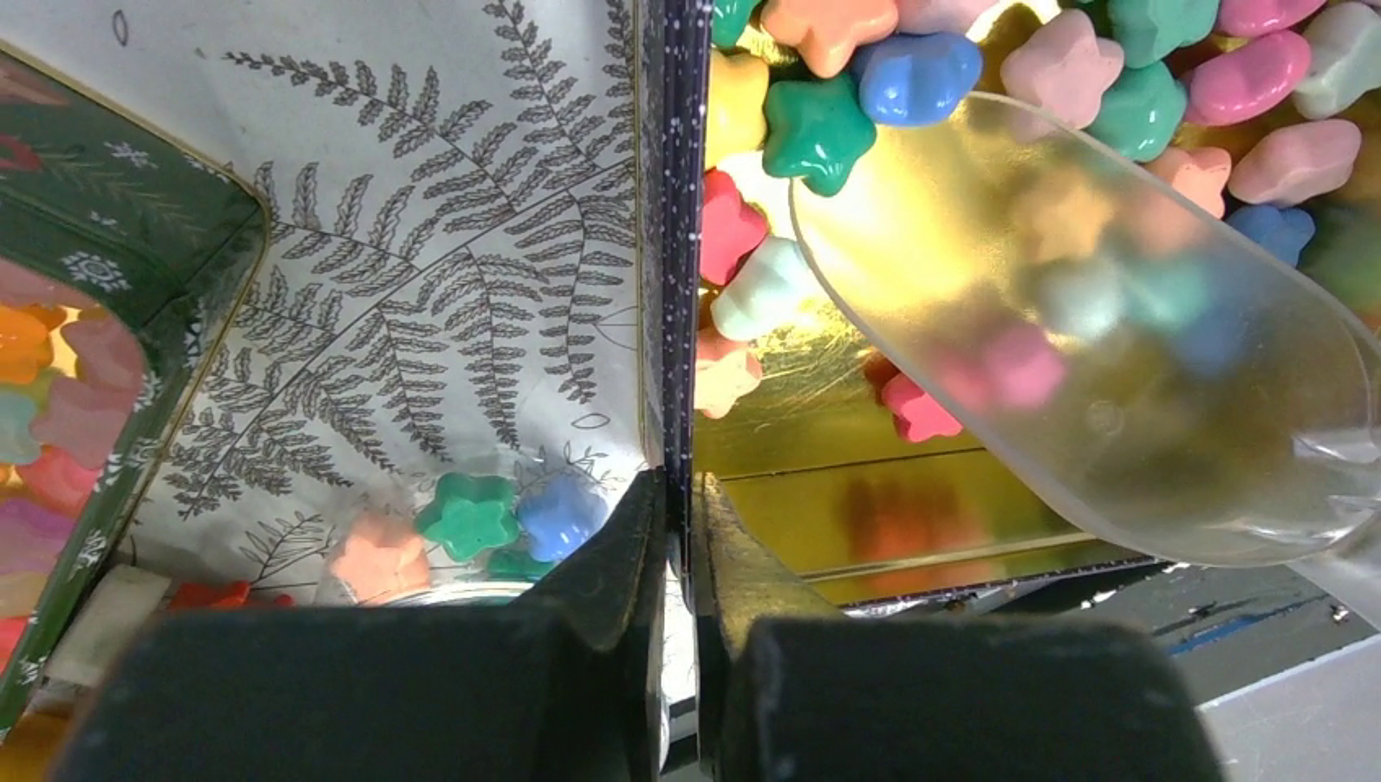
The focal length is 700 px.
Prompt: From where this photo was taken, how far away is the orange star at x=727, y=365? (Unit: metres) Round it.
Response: 0.16m

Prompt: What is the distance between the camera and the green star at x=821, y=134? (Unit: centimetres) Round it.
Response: 13cm

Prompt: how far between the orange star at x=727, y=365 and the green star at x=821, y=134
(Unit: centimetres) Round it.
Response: 6cm

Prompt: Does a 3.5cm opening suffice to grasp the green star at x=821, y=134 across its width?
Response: Yes

